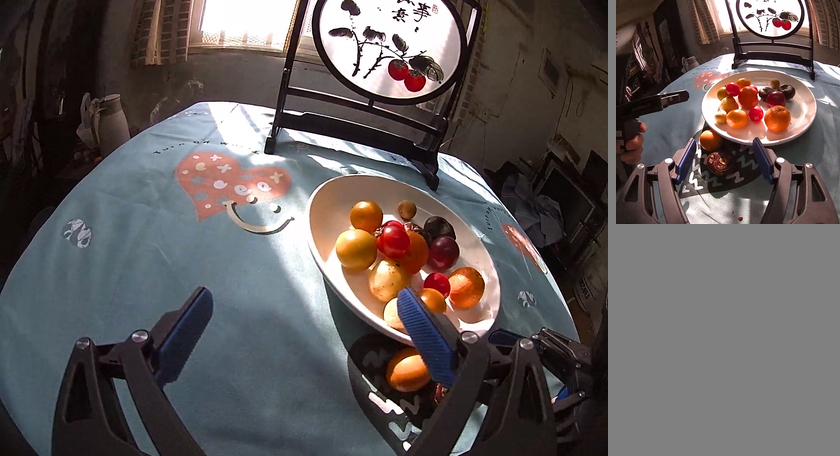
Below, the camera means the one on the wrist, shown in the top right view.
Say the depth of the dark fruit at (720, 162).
About 5.4 in
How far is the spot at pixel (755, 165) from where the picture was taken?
About 5.5 in
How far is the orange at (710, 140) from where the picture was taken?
About 6.3 in
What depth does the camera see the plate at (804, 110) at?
About 7.1 in
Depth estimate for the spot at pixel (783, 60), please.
About 14.4 in
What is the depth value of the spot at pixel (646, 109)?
About 4.1 in
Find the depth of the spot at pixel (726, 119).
About 7.3 in
